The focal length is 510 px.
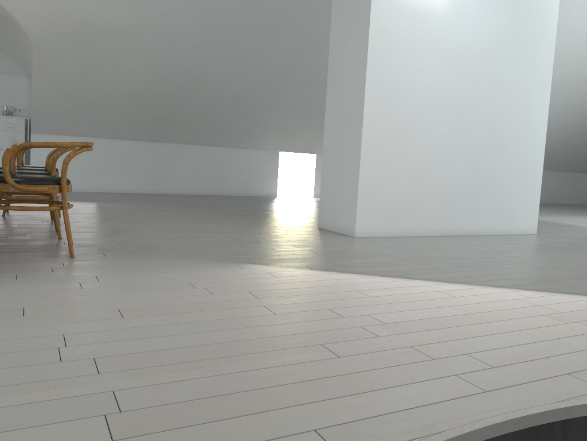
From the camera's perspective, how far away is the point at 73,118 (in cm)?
796

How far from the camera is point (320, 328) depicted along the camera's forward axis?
6.85ft

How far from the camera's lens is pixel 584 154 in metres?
13.6

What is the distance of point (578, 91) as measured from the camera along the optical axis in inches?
422

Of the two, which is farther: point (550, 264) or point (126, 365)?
point (550, 264)

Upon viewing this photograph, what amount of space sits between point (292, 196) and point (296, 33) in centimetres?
1626

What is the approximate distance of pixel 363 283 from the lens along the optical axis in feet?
9.63

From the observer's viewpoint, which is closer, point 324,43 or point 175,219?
point 175,219

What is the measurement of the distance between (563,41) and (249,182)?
6.26 metres

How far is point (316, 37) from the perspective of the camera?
7.67 metres

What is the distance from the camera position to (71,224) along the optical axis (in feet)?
15.2

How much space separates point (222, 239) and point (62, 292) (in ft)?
6.47

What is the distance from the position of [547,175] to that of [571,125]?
2280mm

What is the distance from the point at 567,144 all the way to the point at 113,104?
10.9 meters

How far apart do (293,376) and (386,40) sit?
397cm

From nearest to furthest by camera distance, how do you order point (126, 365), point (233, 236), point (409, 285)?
point (126, 365) → point (409, 285) → point (233, 236)

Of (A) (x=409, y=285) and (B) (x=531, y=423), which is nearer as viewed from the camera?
(B) (x=531, y=423)

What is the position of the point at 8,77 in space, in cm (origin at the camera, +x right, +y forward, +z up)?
(-472, 843, 211)

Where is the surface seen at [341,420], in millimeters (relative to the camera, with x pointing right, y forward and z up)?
(126, 1339, -565)

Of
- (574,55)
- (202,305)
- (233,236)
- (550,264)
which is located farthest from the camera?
(574,55)

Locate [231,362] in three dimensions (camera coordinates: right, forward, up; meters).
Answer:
(-0.20, 1.68, -0.52)

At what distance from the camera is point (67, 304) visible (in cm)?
220

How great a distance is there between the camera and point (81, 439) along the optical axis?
118 centimetres
